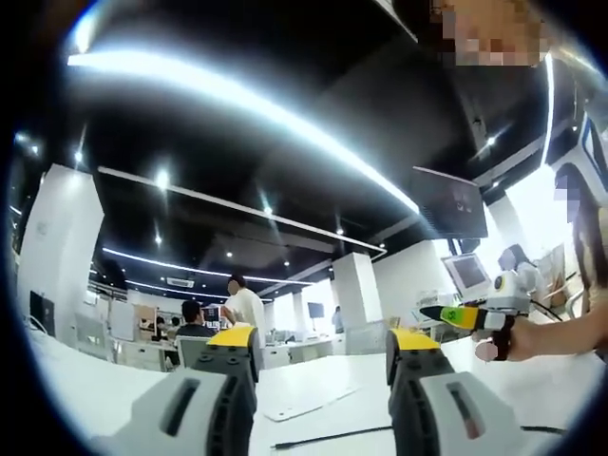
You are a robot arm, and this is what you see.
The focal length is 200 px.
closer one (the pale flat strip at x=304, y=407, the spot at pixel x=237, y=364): the spot at pixel x=237, y=364
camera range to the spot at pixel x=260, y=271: 5.2 m
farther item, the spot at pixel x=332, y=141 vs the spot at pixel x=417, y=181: the spot at pixel x=332, y=141
